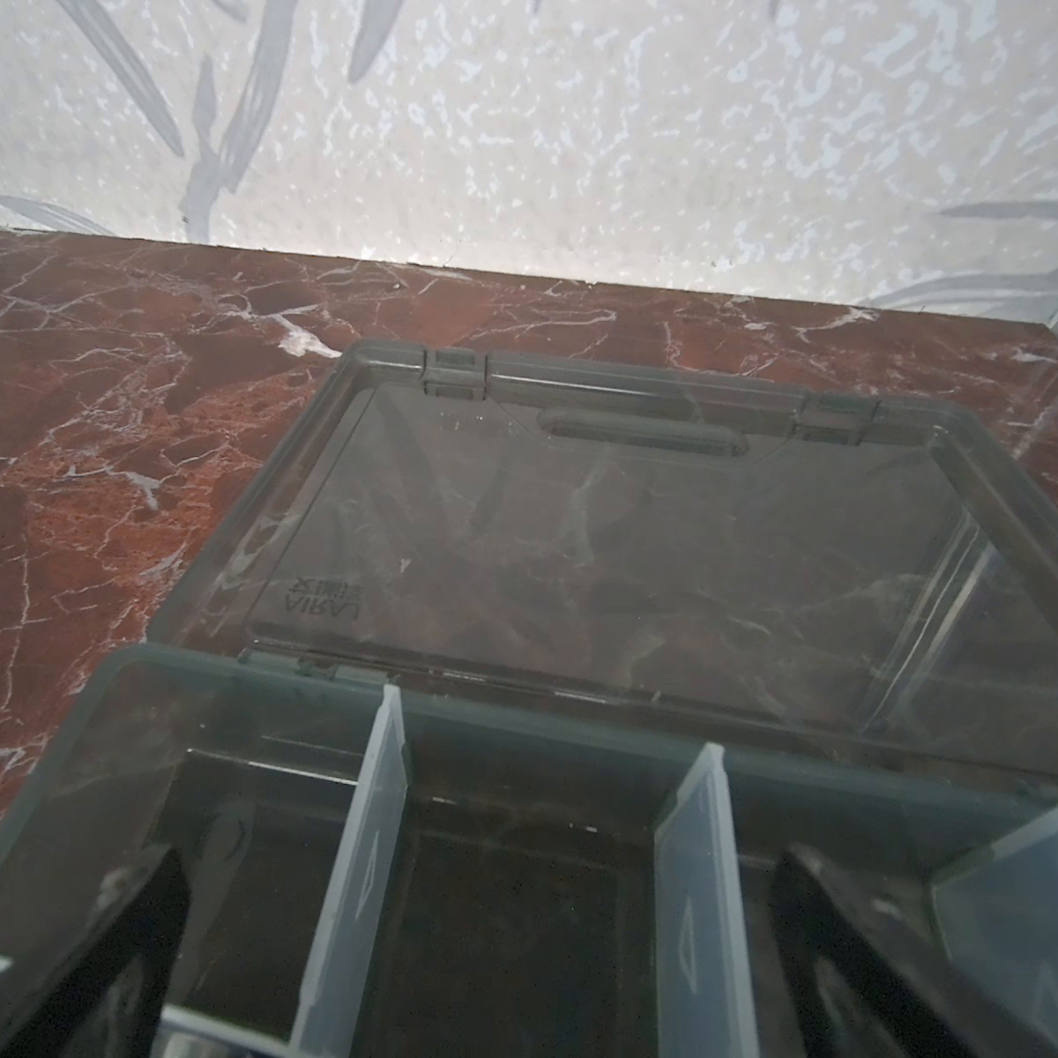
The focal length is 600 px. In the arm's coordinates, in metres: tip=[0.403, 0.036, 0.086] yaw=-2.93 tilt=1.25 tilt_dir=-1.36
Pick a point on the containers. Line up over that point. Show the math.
Containers: at (507, 926)
Where the gripper would land: (472, 972)
Offset right in the image: about 0.008 m
Offset up in the image: about 0.009 m
Image right, in the arm's axes = (cos(yaw), sin(yaw)) = (cos(-2.93), sin(-2.93)) = (-0.978, -0.210)
Image up, in the arm's axes = (-sin(yaw), cos(yaw)) = (0.210, -0.978)
Move = offset right * image right + offset up * image up = 0.008 * (-0.978, -0.210) + 0.009 * (0.210, -0.978) = (-0.006, -0.010) m
Goal = tip + move = (0.403, 0.036) + (-0.006, -0.010) = (0.397, 0.026) m
Length of the move = sqrt((-0.006)^2 + (-0.010)^2) = 0.012 m
Lined up before the move (within 0.02 m)? 0.012 < 0.02, so yes
